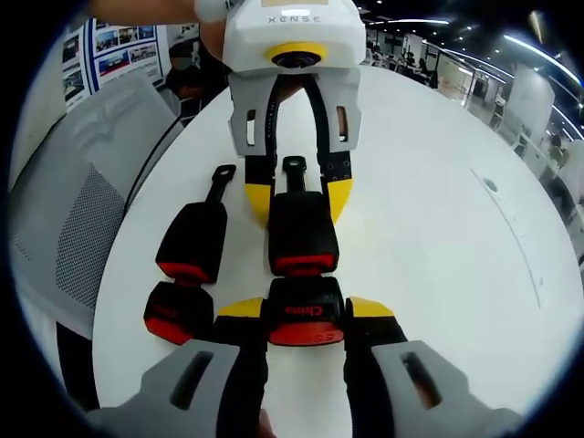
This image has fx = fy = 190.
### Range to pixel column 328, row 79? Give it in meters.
Roughly 0.107 m

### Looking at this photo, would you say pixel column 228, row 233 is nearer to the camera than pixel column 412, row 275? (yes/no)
No

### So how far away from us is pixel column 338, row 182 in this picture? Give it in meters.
Roughly 0.152 m

